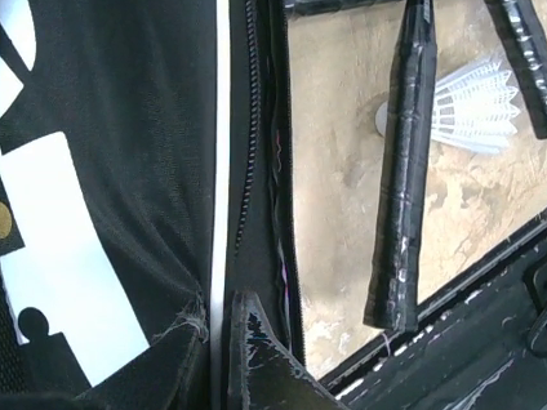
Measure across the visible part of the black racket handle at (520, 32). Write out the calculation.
True size ≈ 2.5 cm
Endpoints: (501, 40), (540, 24)
Size in pixels = √((540 − 501)² + (40 − 24)²) = 42 px
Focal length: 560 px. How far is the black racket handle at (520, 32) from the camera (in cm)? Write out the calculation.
Distance from the camera = focal length × true size / size in pixels = 560 × 2.5 / 42 = 33.3 cm
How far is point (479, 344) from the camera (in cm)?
39.8
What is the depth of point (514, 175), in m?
0.41
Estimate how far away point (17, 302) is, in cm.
21.0
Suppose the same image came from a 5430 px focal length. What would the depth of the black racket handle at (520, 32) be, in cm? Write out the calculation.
Distance from the camera = focal length × true size / size in pixels = 5430 × 2.5 / 42 = 323.2 cm
